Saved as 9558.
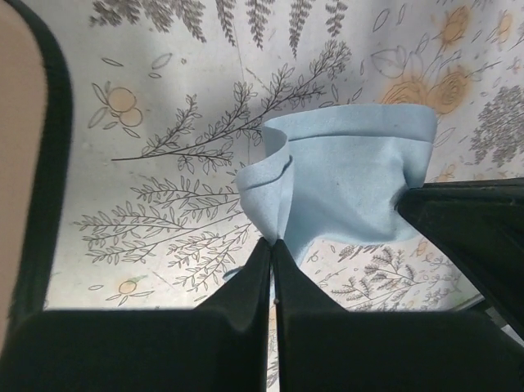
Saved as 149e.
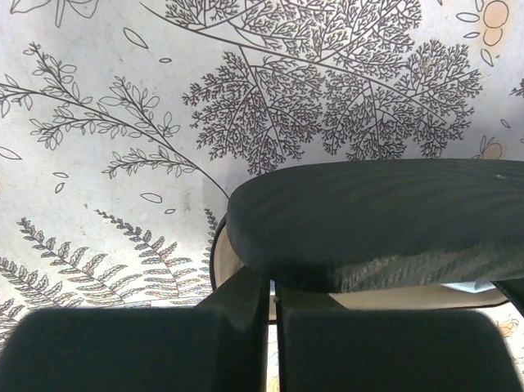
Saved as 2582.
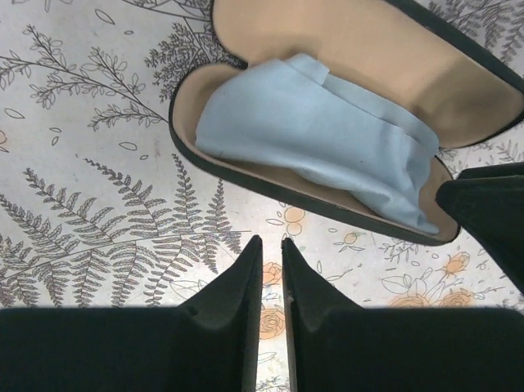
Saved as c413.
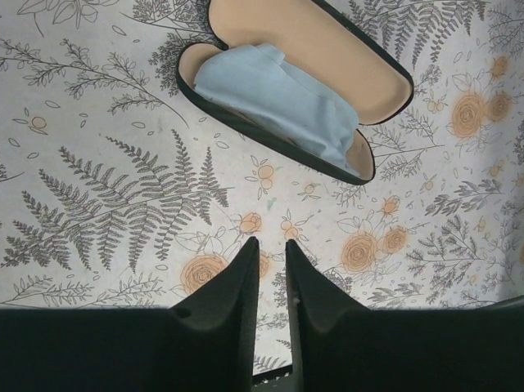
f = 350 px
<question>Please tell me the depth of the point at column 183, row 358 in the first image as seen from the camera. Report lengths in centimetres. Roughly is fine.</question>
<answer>3</answer>
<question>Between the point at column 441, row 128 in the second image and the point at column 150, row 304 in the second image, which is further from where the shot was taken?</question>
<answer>point at column 150, row 304 in the second image</answer>
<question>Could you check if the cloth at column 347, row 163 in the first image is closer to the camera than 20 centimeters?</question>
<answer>yes</answer>
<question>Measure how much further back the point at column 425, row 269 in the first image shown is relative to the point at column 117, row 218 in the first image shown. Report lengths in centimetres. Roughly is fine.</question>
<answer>14</answer>
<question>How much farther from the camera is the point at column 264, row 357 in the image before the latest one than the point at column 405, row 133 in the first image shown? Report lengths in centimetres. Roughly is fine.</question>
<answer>10</answer>
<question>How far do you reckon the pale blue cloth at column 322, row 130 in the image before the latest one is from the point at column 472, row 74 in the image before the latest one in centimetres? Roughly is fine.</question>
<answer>7</answer>
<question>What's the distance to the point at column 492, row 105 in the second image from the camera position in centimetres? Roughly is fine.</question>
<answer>15</answer>
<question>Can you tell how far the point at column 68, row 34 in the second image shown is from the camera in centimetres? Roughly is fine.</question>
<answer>12</answer>
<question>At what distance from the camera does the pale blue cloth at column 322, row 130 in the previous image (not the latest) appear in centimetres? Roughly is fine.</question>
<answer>17</answer>
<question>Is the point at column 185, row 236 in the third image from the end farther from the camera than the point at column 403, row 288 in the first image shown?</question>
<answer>no</answer>
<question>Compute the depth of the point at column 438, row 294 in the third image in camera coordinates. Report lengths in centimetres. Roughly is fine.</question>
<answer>26</answer>
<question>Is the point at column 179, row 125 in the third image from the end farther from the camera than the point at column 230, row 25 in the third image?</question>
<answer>no</answer>
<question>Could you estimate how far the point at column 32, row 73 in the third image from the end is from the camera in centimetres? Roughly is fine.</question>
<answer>12</answer>
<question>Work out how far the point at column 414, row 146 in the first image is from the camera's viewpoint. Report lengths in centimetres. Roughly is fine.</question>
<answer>15</answer>
